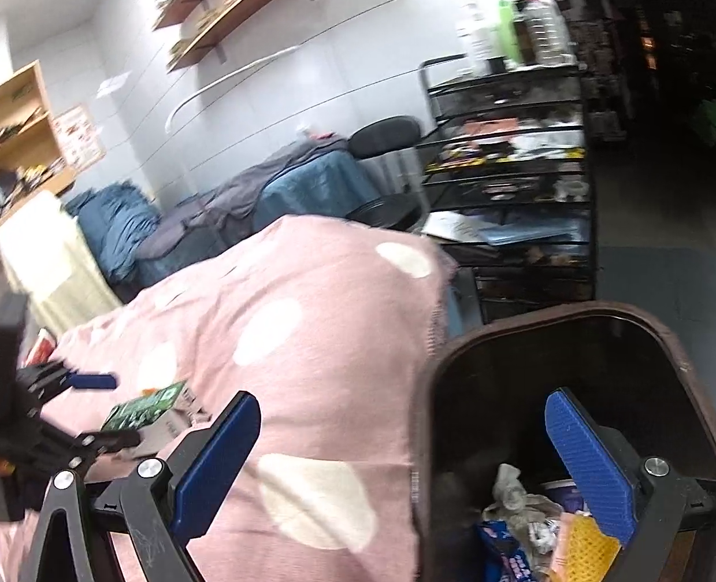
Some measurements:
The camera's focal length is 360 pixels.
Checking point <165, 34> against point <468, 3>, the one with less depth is point <468, 3>.
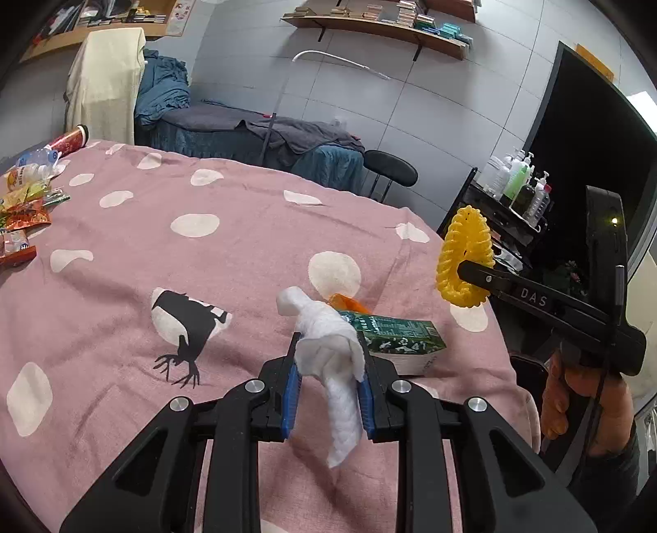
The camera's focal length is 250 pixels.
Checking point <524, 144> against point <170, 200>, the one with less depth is point <170, 200>.
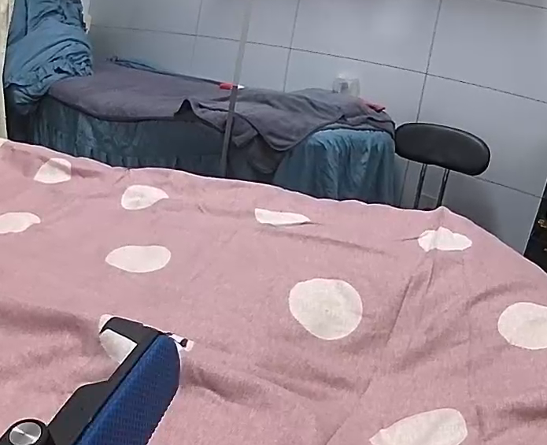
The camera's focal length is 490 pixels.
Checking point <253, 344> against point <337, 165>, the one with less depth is point <253, 344>.
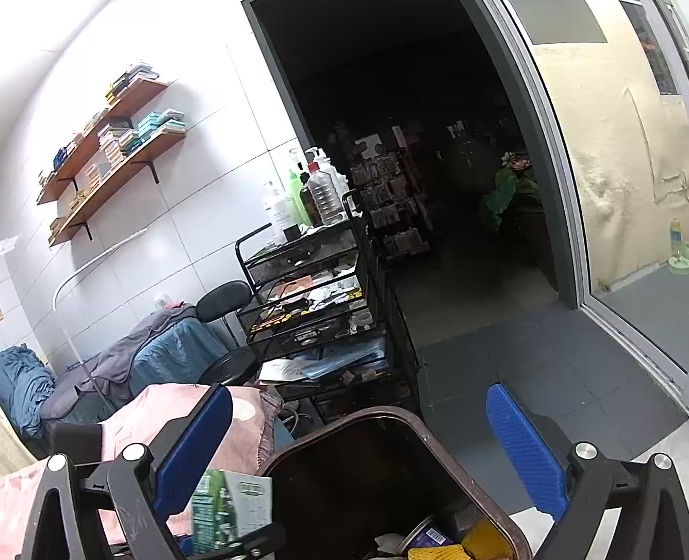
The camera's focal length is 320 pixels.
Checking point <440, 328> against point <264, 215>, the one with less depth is point <264, 215>.
